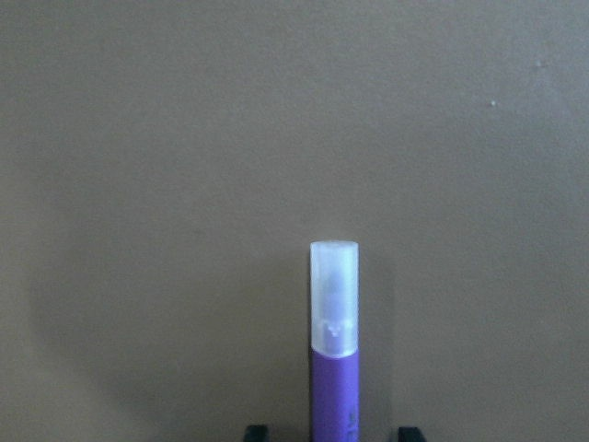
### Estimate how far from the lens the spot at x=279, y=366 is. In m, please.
0.152

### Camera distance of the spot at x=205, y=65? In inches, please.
5.6

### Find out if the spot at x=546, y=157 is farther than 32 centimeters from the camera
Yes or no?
no

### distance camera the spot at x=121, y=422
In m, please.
0.154

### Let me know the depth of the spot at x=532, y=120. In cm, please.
14.3

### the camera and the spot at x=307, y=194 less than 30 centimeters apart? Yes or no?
yes

